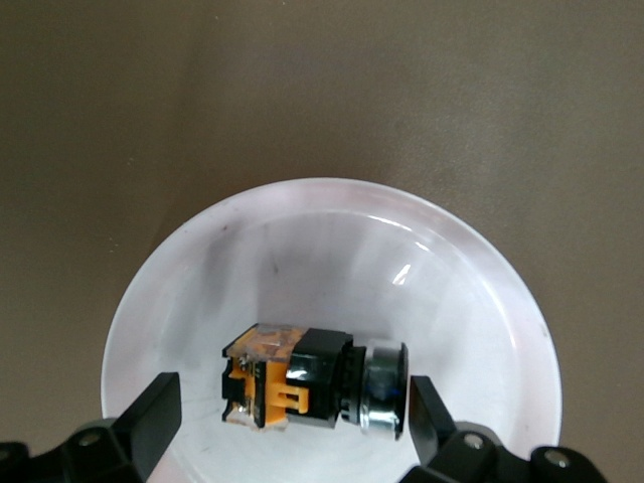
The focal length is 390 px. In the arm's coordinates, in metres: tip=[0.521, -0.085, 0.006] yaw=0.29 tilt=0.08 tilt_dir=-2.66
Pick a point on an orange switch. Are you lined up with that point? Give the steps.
Orange switch: at (307, 386)
Where the gripper would land: (298, 384)
Error right in the picture ≈ 0.007 m
Error up in the picture ≈ 0.012 m
Picture right, in the arm's axes = (cos(yaw), sin(yaw)) = (cos(0.29), sin(0.29)) = (0.958, 0.286)
Picture up, in the arm's axes = (-sin(yaw), cos(yaw)) = (-0.286, 0.958)
Move = error right × picture right + error up × picture up = 0.007 × (0.958, 0.286) + 0.012 × (-0.286, 0.958) = (0.003, 0.013) m
Goal = tip + move = (0.521, -0.085) + (0.003, 0.013) = (0.524, -0.072) m
Length of the move = √(0.003² + 0.013²) = 0.013 m
Lined up (within 0.02 m)? 0.013 < 0.02, so yes
